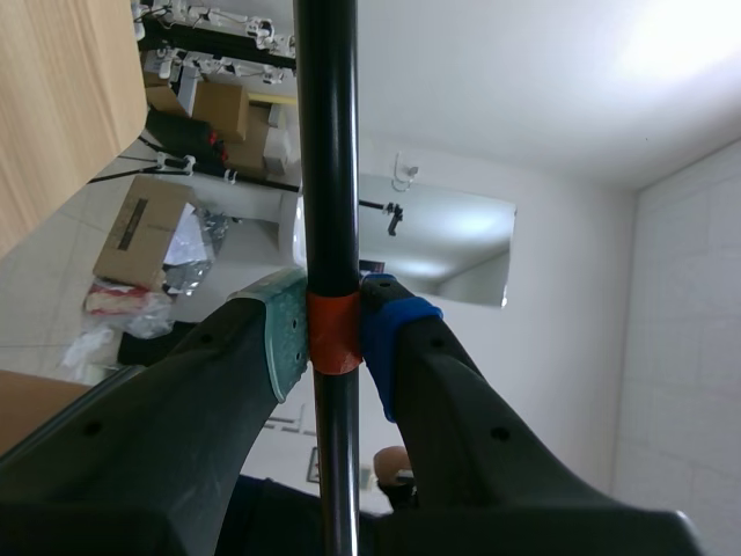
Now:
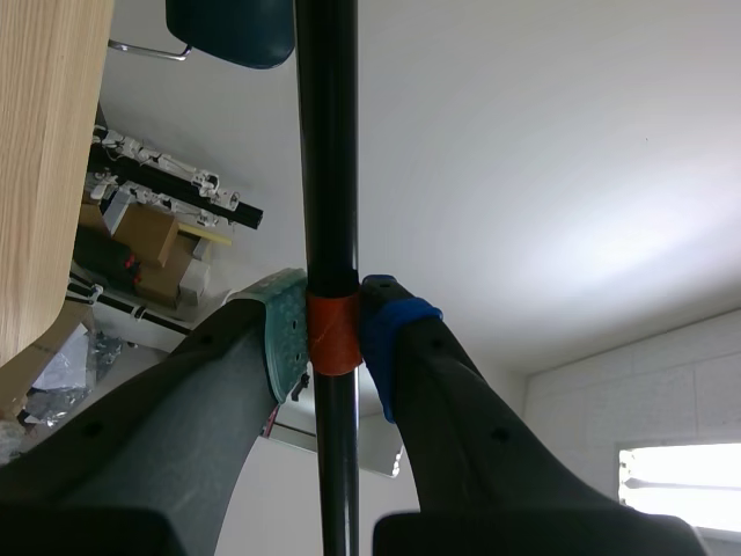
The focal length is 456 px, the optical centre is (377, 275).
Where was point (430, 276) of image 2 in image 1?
[514, 91]
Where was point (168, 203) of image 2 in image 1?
[231, 67]
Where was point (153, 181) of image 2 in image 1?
[210, 44]
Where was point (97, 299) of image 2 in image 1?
[192, 169]
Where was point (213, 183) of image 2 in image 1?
[268, 29]
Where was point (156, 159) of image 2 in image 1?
[206, 16]
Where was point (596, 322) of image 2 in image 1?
[722, 106]
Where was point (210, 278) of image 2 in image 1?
[290, 144]
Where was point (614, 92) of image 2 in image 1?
out of view
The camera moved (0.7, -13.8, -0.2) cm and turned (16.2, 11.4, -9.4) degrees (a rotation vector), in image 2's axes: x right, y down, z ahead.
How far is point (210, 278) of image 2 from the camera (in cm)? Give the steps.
In image 1: (290, 144)
Lens distortion: small
Corrected for the turn = (290, 144) rotated by (-16.2, -11.4, 9.4) degrees = (210, 253)
Shift in y = 253 - 278 = -25 px
Pixels from centre = 253 - 275 = -22 px
Depth = (focal length × move down - pixels from centre × move ahead) / shift = (456 × (-13.8) - (-22) × (-0.2)) / (-25) = (-6292.8 - 4.4) / (-25) = -6297.2 / (-25) = 251.9 cm
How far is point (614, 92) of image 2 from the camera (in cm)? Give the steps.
In image 1: out of view, so can't triangulate
Estimated depth ≈ 111.7 cm
